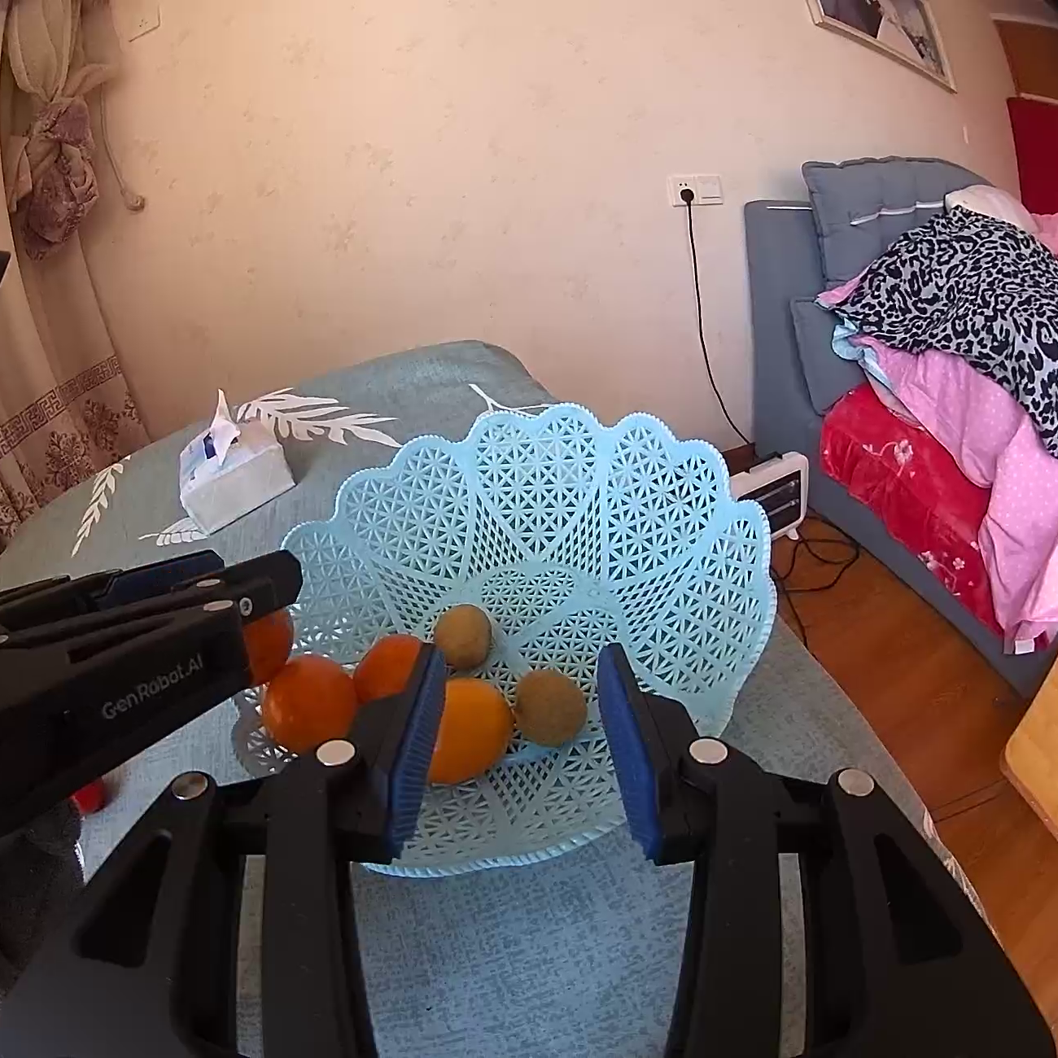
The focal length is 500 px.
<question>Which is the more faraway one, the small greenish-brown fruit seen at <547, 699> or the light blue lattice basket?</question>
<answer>light blue lattice basket</answer>
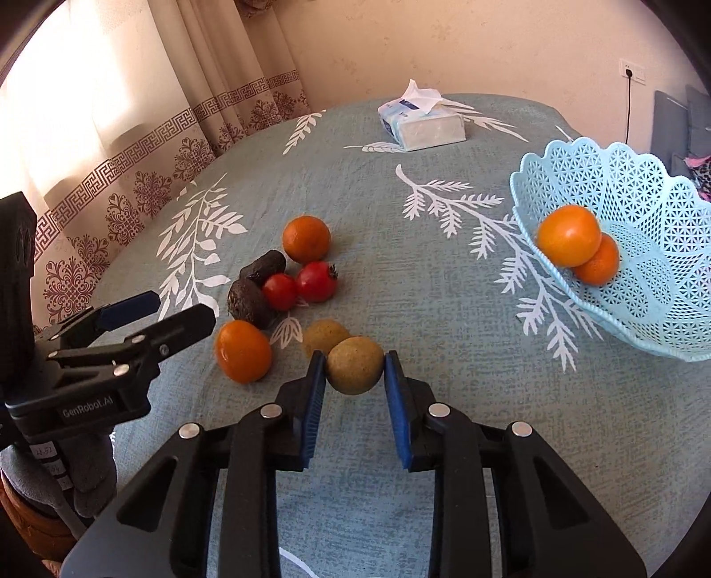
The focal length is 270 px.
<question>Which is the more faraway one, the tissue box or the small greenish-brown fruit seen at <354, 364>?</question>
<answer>tissue box</answer>
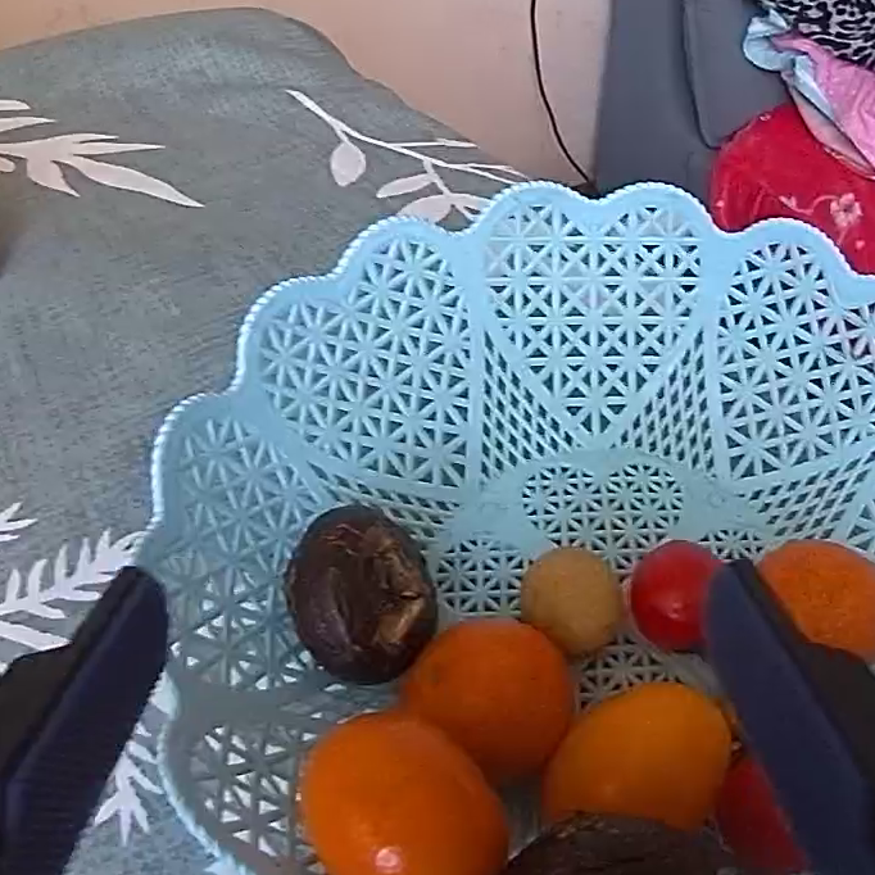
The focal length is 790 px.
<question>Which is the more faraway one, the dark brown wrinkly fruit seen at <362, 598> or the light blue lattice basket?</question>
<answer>light blue lattice basket</answer>
